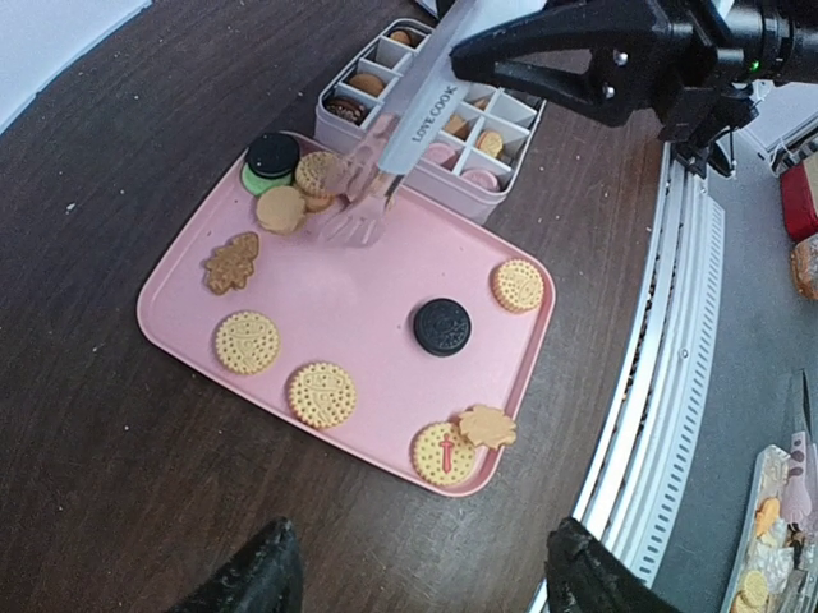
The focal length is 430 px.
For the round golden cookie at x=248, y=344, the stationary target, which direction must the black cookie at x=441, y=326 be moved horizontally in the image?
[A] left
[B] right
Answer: A
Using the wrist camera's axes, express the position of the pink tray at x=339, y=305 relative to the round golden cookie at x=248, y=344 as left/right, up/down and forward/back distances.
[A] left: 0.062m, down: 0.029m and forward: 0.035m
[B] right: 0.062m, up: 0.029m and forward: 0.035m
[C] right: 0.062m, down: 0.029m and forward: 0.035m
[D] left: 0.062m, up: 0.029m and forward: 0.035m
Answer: B
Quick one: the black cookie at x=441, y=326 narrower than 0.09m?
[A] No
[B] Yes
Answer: B
